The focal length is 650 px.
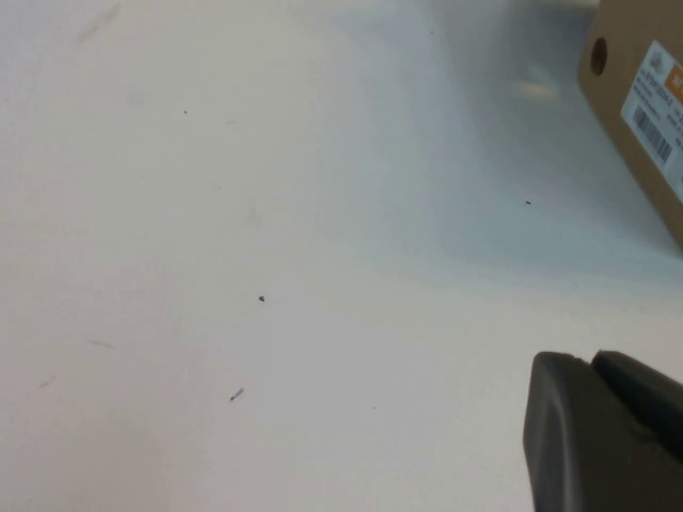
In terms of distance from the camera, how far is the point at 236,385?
24.9 cm

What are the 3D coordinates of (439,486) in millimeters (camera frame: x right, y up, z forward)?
(36, -76, 230)

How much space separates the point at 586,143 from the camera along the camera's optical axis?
41.7 centimetres

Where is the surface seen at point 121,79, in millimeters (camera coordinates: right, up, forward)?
(-133, 118, 402)

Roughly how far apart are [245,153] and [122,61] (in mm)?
124

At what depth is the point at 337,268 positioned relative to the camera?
0.304 metres

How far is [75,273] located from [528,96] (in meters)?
0.325

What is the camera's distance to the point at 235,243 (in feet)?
1.007

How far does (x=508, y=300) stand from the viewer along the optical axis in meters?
0.303

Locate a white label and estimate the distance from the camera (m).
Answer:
[656, 112], 0.368 m

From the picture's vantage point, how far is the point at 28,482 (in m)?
0.213

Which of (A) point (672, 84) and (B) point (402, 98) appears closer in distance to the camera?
(A) point (672, 84)

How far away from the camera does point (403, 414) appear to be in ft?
0.818

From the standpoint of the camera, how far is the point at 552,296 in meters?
0.309

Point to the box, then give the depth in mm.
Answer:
(614, 80), 421 mm

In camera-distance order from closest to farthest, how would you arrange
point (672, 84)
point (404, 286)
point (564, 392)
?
point (564, 392) < point (404, 286) < point (672, 84)

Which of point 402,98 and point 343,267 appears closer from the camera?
point 343,267

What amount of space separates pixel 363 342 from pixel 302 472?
0.214ft

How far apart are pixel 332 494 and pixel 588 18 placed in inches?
20.49
